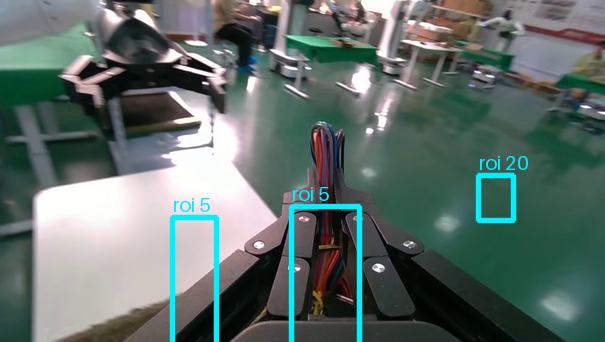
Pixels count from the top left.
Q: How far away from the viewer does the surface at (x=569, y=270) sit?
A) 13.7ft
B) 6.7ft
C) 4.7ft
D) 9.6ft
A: B
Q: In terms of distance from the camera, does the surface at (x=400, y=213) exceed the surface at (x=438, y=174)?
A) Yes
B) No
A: B
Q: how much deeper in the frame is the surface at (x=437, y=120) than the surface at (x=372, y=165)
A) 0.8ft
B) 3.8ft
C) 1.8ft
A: B
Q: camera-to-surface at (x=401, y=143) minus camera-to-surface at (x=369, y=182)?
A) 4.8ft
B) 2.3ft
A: B
